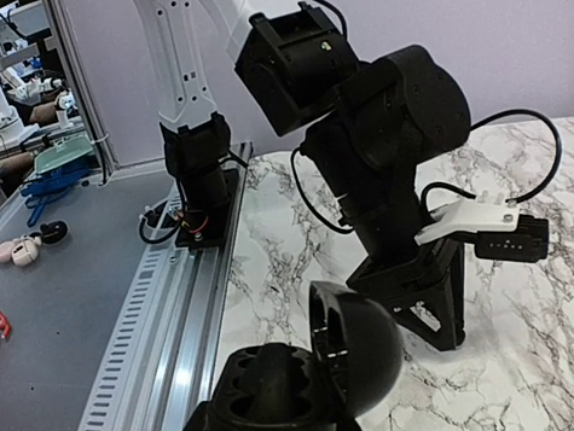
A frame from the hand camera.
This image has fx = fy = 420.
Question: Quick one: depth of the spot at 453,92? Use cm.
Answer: 24.0 centimeters

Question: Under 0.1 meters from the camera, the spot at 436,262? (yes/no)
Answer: no

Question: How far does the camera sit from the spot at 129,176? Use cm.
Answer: 76.8 centimeters

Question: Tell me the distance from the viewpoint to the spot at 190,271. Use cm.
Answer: 50.1 centimeters

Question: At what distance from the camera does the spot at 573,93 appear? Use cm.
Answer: 72.6 centimeters

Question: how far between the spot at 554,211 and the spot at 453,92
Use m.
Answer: 0.336 meters

